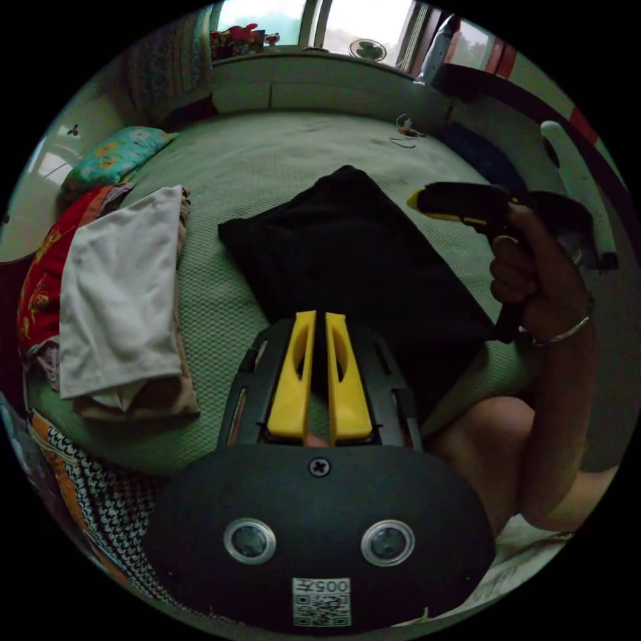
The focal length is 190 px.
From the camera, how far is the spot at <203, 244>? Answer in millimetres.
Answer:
313 millimetres
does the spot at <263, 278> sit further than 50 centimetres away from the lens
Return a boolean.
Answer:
False
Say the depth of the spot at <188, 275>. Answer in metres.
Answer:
0.292 metres
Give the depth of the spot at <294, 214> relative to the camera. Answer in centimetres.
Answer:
34.6 centimetres
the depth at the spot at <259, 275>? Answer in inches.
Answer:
11.9 inches
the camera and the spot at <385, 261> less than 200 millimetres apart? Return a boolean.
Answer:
False
